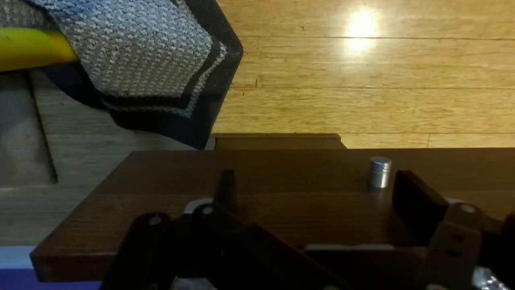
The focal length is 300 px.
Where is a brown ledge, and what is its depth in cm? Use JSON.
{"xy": [277, 142], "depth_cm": 81.6}
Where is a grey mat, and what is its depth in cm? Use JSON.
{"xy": [141, 48], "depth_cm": 67.8}
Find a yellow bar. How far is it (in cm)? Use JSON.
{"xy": [34, 49], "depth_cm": 51.7}
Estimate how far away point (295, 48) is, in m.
0.795
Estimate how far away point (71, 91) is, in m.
0.831
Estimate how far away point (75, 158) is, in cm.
91.0
